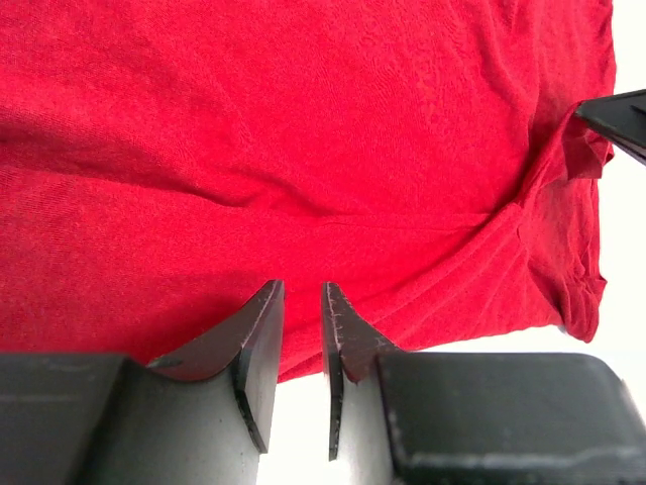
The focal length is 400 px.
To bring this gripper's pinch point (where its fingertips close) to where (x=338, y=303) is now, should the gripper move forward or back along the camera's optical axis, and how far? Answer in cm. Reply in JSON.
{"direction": "back", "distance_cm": 2.6}

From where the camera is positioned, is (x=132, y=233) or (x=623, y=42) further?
(x=623, y=42)

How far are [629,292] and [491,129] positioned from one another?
475mm

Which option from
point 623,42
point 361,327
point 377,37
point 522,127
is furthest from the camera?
point 623,42

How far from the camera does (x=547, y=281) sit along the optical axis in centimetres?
39.8

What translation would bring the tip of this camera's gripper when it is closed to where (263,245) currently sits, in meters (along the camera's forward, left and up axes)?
(0.037, 0.019, 0.017)

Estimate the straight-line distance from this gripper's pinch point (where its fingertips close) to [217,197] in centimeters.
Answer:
5.8

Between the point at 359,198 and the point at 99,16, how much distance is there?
14.7 centimetres

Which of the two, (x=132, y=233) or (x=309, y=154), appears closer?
(x=132, y=233)

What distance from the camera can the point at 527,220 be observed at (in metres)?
0.349

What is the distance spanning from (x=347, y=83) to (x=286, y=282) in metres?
0.113

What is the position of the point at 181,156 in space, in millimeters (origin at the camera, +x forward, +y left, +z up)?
(160, 54, 37)

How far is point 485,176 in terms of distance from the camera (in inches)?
12.18

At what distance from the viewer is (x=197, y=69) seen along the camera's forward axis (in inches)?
6.44

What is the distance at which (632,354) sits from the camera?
0.631m

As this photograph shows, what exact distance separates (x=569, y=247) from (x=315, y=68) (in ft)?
1.217

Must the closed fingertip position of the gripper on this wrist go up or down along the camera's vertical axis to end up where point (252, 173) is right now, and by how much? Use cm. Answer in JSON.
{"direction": "up", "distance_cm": 5.0}

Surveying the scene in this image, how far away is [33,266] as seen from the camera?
0.132 metres

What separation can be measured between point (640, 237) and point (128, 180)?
73.6 cm

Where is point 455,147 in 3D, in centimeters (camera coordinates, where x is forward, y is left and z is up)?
(28.3, -10.1, 7.1)

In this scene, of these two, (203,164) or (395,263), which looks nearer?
(203,164)

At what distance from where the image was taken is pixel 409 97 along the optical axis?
0.815 ft

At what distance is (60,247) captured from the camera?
0.136 metres

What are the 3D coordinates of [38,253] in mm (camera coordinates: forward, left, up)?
(132, 93, -2)

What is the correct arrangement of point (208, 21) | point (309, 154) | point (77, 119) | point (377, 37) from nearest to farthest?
point (77, 119)
point (208, 21)
point (309, 154)
point (377, 37)

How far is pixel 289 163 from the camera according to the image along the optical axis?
195mm

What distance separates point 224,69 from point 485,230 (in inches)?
8.58
